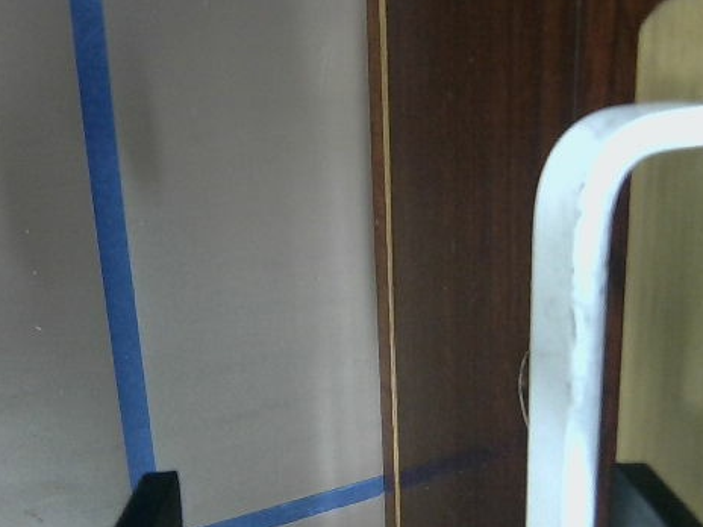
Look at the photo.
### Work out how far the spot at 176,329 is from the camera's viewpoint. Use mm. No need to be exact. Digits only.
261

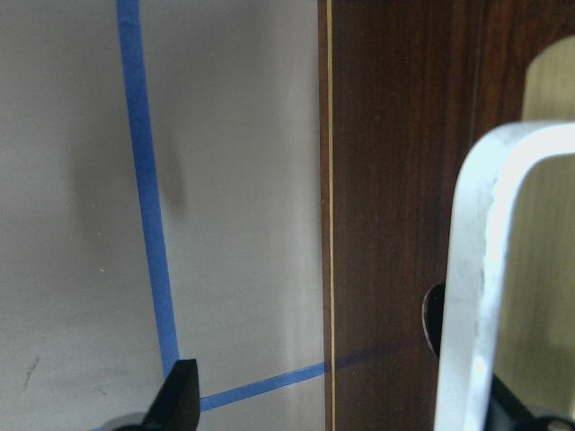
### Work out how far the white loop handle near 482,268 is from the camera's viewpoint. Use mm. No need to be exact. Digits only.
115

